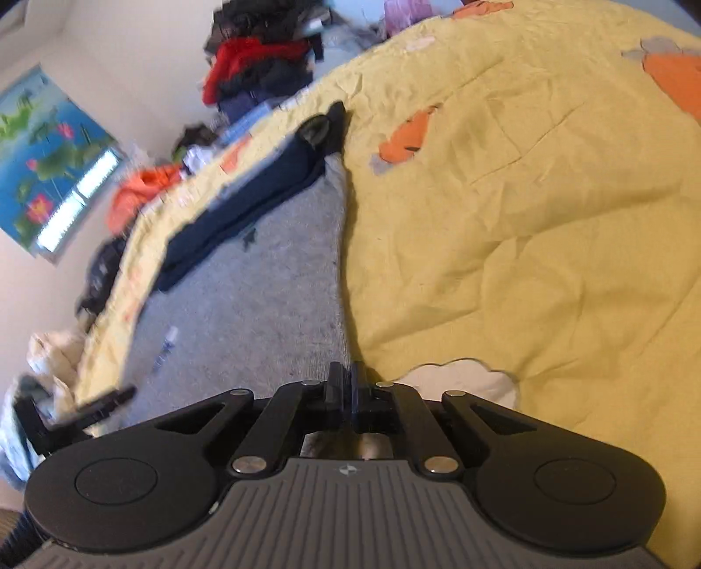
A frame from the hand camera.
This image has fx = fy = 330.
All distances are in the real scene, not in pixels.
Distance between the spot at pixel [436, 320] and the spot at pixel [73, 282] please Approximately 255.9 cm.
Please estimate how far the spot at pixel [442, 133] lies from the spot at pixel [569, 188]. Approximately 12.7 cm.
Can you see whether the spot at pixel [442, 133] or the spot at pixel [339, 296] is farther from the camera? The spot at pixel [442, 133].
Need depth of the spot at pixel [409, 523] from the camera. Approximately 4.3 cm.
Give the depth of the spot at pixel [275, 169] relative to the camera. Approximately 36.9 cm.
